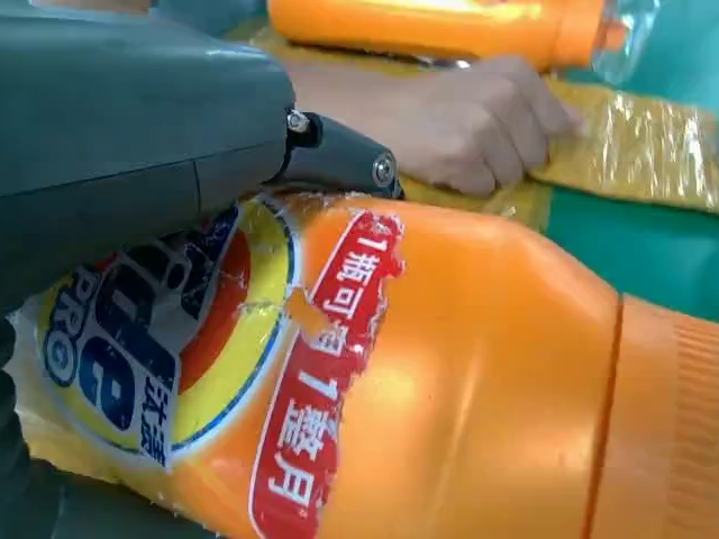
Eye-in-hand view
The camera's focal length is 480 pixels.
So is the spot at pixel <608, 244> further from the camera than 39 cm, would you say? Yes or no?
Answer:
No
Could you check which is nearer to the camera, the spot at pixel <704, 305> or the spot at pixel <612, 233>? Tell me briefly.
Answer:
Should be the spot at pixel <704, 305>.
Find the distance between the spot at pixel <712, 280> and the camera. Roughly is fine. Tell me briefly.
Answer:
That's 26 cm.
How far is it from the spot at pixel <712, 280> over to the spot at pixel <608, 244>? Roughly is fine. Tell me briefly.
Answer:
Roughly 5 cm in a straight line.
From the camera, how far is the spot at pixel <656, 173>? Roughly is fine. Tell me briefly.
Answer:
Close to 32 cm.
I want to know how far the spot at pixel <533, 216> is from the spot at pixel <516, 209>. Roughly is fine. Tell me briefly.
Answer:
About 1 cm.
Looking at this photo, what's the depth of the spot at pixel <516, 209>? Roughly is fine. Tell me briefly.
Answer:
30 cm.
The spot at pixel <533, 216> — depth? Roughly is fine. Tell me briefly.
Answer:
30 cm.
